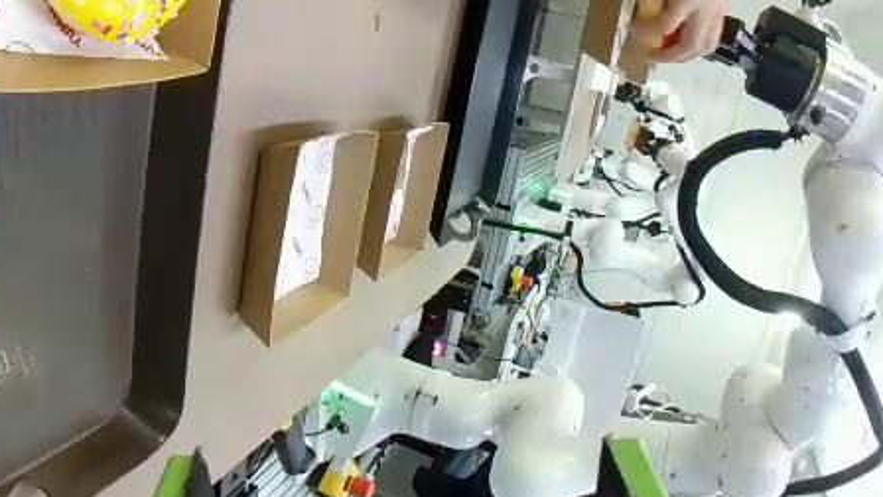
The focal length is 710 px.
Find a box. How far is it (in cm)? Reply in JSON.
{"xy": [269, 314], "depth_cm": 46.4}
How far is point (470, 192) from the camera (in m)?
1.000
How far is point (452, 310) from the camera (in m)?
2.758
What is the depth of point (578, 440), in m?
1.006
